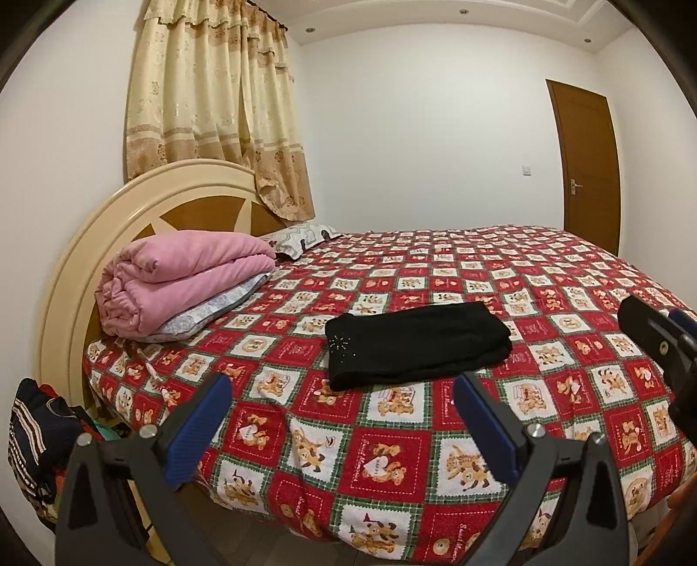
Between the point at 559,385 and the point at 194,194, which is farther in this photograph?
the point at 194,194

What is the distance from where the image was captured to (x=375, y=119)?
2.064 metres

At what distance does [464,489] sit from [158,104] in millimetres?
1520

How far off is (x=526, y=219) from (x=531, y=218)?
2.50 inches

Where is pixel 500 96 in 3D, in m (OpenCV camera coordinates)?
(1.520, -1.914, 1.645)

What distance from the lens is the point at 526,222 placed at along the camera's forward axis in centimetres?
202.8

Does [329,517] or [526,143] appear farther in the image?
[526,143]

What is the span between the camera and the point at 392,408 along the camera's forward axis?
0.325m

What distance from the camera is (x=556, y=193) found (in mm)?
1823

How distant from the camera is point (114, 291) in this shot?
0.512 metres

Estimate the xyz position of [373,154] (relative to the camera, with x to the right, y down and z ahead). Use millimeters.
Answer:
(298, -1318, 2197)

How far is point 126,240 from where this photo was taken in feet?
2.294

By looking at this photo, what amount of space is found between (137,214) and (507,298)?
3.972 feet

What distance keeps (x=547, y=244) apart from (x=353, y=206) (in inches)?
70.44

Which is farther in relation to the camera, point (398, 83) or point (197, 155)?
point (398, 83)

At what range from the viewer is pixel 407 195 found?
2260 mm

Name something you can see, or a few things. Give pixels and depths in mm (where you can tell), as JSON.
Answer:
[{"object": "rounded headboard", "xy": [70, 270]}, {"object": "black pants", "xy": [416, 342], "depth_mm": 403}, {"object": "brown door", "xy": [586, 166]}, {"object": "red patterned bedspread", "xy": [545, 279], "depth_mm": 608}, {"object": "folded pink blanket", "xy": [183, 279], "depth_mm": 581}]

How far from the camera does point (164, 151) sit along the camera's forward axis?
33.19 inches
